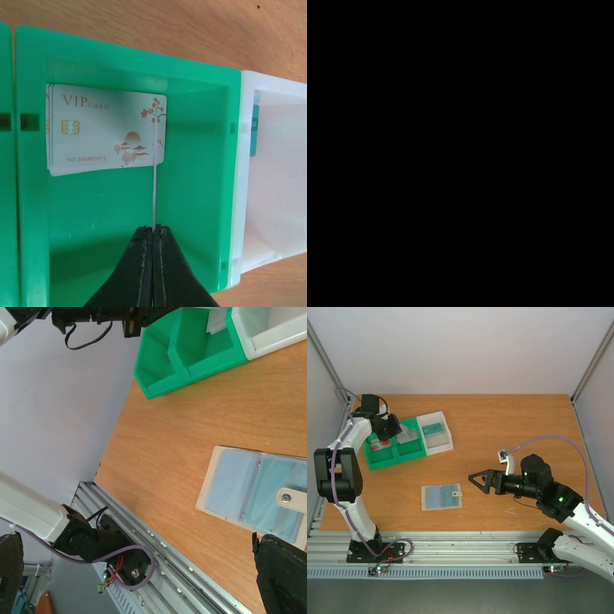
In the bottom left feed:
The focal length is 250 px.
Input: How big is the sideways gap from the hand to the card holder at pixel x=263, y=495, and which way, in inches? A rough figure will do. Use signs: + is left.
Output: -6
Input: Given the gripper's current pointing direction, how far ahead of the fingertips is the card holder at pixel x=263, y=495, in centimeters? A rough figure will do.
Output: 19
